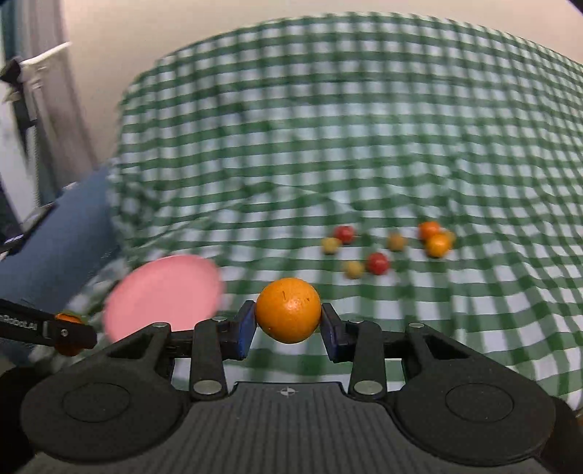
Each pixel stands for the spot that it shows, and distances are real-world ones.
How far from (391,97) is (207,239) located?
539 millimetres

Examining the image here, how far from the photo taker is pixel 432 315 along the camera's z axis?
11.75 inches

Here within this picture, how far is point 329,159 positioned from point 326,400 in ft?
1.943

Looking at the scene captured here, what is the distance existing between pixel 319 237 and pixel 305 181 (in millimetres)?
172

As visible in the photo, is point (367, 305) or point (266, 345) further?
point (367, 305)

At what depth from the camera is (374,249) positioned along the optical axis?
0.421 m

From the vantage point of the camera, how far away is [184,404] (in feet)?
0.168

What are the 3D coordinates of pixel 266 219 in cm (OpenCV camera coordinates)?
(-4.4, -4.8, 53.8)

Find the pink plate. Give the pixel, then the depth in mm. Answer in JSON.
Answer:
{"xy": [164, 297], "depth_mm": 394}

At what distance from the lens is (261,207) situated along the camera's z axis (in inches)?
22.47

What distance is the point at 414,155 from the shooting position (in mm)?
541

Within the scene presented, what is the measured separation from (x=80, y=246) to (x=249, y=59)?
1.898 ft

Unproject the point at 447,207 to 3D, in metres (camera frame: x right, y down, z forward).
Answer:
(0.306, -0.070, 0.456)

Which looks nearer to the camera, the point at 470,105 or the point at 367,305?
the point at 367,305

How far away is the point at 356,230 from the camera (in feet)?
1.519

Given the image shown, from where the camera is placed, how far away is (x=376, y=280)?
0.368 metres

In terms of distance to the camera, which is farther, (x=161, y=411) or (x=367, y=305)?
(x=367, y=305)

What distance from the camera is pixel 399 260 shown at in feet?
1.285
